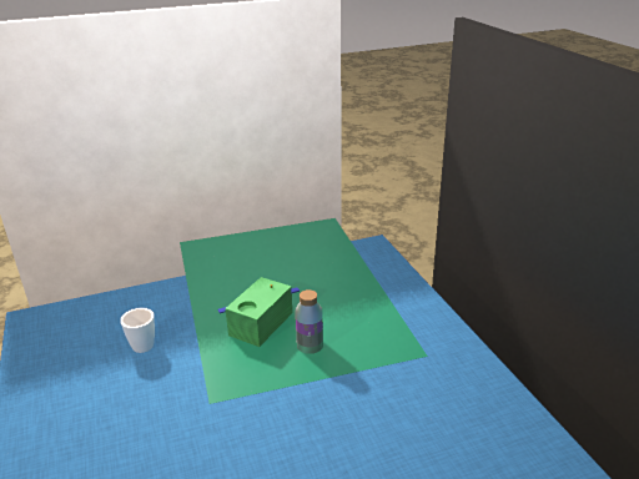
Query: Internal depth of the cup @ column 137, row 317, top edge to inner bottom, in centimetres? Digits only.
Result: 5
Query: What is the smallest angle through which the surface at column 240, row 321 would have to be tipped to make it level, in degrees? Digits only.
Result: 89
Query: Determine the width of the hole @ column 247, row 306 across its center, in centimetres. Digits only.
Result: 3
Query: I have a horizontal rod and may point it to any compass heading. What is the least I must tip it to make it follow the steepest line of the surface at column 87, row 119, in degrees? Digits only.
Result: 90
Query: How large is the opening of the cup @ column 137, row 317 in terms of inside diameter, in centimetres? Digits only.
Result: 5
